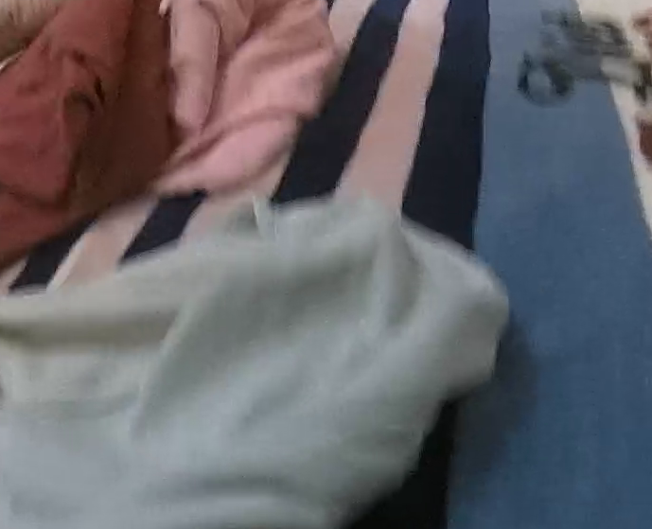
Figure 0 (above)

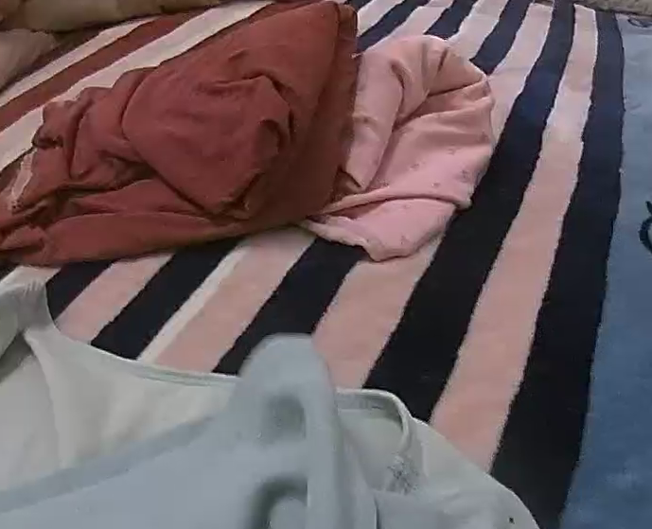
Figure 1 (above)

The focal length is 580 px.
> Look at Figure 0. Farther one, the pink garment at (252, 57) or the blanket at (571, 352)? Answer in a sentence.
Measured from the camera, the farther of the pink garment at (252, 57) and the blanket at (571, 352) is the pink garment.
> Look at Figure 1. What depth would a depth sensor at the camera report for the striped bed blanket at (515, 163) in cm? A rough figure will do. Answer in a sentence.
The striped bed blanket at (515, 163) lies at roughly 39 centimeters from the camera.
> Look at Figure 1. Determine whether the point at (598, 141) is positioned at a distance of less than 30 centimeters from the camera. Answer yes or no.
No
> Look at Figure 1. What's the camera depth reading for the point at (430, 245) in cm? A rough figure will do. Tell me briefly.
The point at (430, 245) is at a depth of 32 centimeters.
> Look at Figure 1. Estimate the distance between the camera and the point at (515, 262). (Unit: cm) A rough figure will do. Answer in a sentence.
Seen from the camera, the point at (515, 262) lies at a depth of 31 centimeters.
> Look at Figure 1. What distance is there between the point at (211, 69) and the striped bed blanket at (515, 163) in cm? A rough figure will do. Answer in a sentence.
The straight-line distance between the point at (211, 69) and the striped bed blanket at (515, 163) is 21 centimeters.
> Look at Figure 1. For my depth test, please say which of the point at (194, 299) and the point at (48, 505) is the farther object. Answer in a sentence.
Between the point at (194, 299) and the point at (48, 505), the greater distance from the camera belongs to the point at (194, 299).
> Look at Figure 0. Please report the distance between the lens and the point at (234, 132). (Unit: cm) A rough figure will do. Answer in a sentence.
The picture puts the point at (234, 132) at a depth of 30 centimeters.
